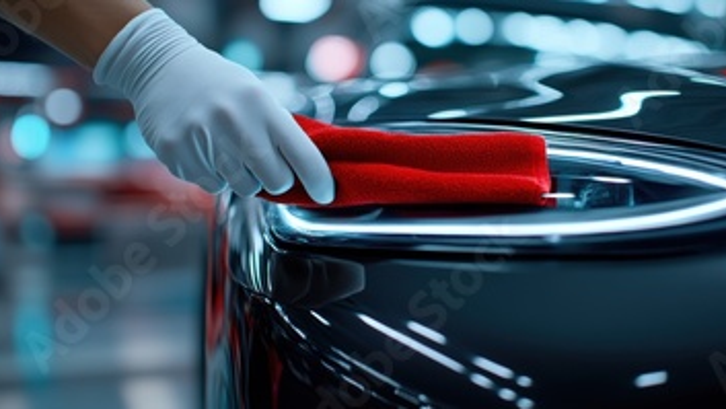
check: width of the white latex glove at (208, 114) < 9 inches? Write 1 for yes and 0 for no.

1

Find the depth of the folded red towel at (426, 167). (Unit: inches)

Close to 37.9 inches.

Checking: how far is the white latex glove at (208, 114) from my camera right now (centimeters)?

Approximately 107.2 centimeters.

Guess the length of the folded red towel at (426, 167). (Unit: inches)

Looks like 7.1 inches.

